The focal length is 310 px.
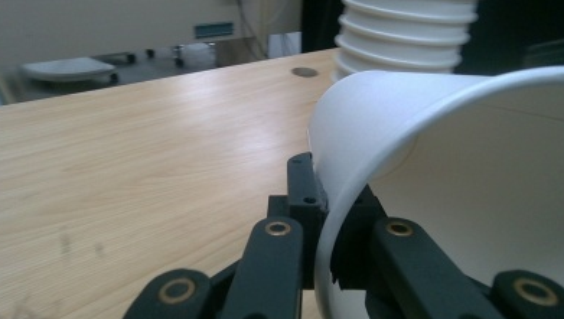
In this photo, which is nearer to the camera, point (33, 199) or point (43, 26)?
point (33, 199)

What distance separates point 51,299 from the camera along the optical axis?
0.204 meters

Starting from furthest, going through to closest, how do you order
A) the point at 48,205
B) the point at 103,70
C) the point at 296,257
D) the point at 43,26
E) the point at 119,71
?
the point at 119,71, the point at 103,70, the point at 43,26, the point at 48,205, the point at 296,257

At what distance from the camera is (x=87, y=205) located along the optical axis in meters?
0.273

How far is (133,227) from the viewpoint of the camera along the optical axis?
0.257 m

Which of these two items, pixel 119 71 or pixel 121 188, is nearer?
pixel 121 188

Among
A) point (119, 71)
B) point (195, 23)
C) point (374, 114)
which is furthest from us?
point (119, 71)

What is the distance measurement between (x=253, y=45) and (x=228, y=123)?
1498mm

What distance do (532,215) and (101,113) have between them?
0.444 m

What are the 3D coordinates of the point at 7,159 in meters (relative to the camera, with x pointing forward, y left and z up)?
(0.319, 0.279, 0.000)

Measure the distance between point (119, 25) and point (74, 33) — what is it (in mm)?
175

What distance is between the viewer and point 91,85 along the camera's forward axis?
1.798 meters

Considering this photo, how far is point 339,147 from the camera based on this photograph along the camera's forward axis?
9.2 centimetres

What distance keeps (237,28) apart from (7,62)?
3.214 feet

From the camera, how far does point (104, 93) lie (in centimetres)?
45.3

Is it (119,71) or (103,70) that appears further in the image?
(119,71)

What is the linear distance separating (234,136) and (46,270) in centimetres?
22.0

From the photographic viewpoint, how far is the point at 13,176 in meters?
0.299

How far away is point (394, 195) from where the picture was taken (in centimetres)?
18.2

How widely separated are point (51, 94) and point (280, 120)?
1800mm

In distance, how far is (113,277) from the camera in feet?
0.719

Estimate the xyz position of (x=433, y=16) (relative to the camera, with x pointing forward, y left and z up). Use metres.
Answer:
(0.185, -0.090, 0.085)

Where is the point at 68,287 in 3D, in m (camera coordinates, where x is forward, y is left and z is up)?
(0.211, 0.145, -0.087)
